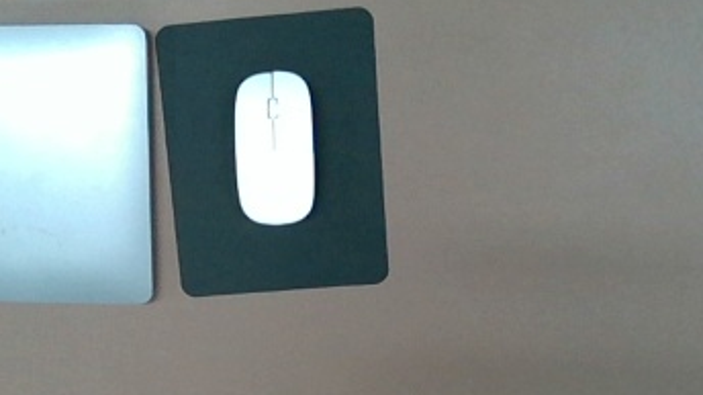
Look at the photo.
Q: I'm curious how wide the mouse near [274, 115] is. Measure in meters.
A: 0.058 meters.
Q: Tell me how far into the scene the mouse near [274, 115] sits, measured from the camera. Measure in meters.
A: 0.588 meters.
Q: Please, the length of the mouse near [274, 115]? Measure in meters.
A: 0.112 meters.
